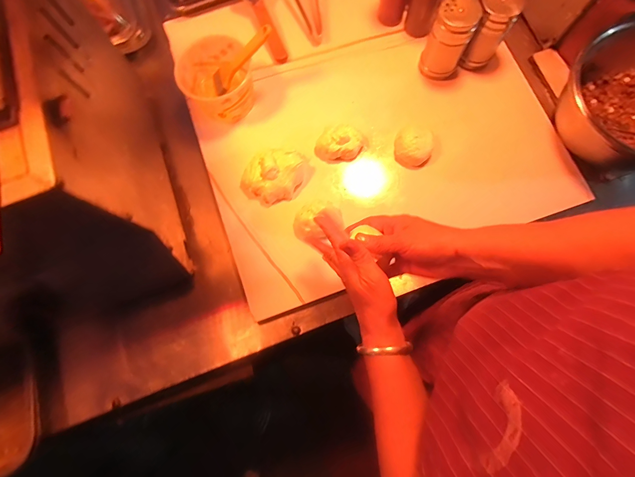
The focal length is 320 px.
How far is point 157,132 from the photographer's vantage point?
22.72 inches

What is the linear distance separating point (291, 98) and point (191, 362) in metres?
0.478

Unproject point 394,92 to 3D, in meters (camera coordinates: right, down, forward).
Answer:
(0.138, -0.262, 0.577)

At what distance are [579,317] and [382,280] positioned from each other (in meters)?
0.162

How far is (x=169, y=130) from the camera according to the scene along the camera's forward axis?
603 mm

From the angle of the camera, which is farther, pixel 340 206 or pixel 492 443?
pixel 340 206

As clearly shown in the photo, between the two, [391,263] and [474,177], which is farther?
[474,177]

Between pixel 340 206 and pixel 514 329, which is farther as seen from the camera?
pixel 340 206

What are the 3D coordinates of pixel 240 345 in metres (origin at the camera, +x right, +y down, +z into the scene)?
(-0.119, 0.165, 0.493)

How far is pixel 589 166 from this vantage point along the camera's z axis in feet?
1.683

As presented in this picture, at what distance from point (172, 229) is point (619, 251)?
0.515m

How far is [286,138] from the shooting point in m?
0.586

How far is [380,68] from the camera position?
579 mm

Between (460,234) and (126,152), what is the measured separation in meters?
0.422

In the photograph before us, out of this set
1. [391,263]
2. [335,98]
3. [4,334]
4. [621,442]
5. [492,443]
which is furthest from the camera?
[335,98]

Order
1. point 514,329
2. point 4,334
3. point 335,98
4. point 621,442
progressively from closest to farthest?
point 621,442, point 514,329, point 4,334, point 335,98

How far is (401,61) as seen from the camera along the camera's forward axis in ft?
1.893

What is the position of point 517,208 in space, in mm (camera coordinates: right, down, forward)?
(324, -48, 518)

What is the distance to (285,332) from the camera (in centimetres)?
49.1

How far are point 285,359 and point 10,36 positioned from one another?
1.138m

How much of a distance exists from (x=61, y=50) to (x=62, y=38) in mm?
25

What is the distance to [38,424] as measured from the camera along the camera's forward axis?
0.458m

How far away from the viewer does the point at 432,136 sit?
518mm
